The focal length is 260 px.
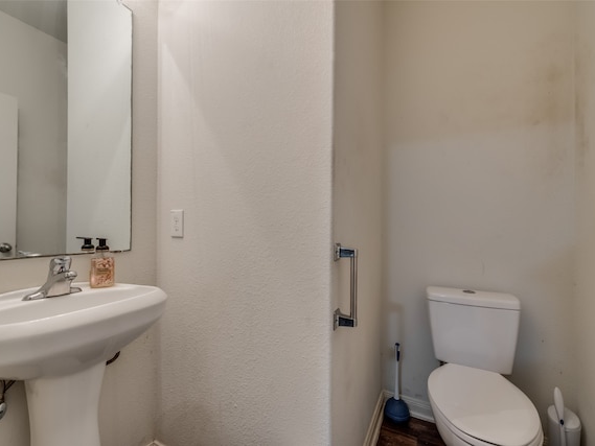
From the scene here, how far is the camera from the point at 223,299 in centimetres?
96

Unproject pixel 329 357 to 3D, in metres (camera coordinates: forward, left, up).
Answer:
(0.77, -0.10, -0.40)

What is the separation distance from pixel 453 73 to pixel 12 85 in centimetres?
196

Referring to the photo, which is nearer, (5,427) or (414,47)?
(5,427)

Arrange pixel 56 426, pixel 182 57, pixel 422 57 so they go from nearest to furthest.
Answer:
pixel 56 426 < pixel 182 57 < pixel 422 57

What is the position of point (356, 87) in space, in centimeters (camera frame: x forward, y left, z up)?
(103, -23, 54)

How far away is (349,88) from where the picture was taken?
0.95 metres

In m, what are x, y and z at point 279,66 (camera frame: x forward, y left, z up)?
(0.86, 0.06, 0.52)

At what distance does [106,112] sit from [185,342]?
958mm

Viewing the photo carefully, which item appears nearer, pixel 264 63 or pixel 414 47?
pixel 264 63

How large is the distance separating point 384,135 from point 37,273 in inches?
68.6

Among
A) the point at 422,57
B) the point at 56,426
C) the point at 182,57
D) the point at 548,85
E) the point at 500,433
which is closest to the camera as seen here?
the point at 56,426

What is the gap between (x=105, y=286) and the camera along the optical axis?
0.88 metres

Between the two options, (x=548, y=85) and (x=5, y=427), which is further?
(x=548, y=85)

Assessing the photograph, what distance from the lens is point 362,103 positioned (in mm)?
1132

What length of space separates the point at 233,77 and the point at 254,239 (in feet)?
1.96

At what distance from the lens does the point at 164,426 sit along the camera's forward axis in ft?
3.55

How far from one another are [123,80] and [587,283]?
2.13 metres

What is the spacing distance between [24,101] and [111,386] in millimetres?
1038

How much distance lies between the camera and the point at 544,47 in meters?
1.32

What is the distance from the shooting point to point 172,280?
3.52 ft

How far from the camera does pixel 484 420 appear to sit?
934 mm

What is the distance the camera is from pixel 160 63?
1116 millimetres
